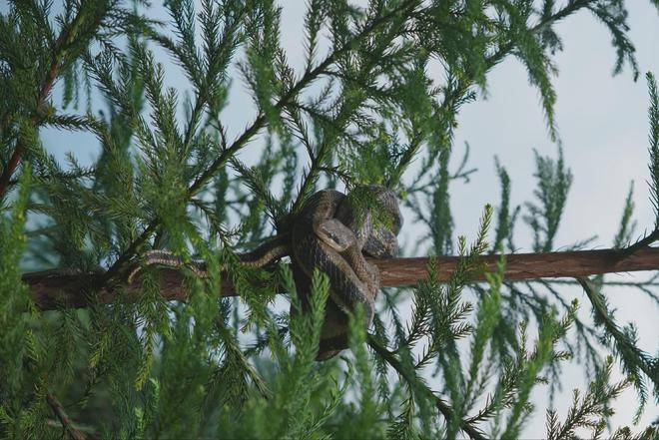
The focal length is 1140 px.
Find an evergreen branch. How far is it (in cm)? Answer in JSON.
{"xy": [623, 343], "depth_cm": 123.8}
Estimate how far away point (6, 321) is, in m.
0.85
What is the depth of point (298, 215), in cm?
116.0
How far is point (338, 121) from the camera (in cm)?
100.0
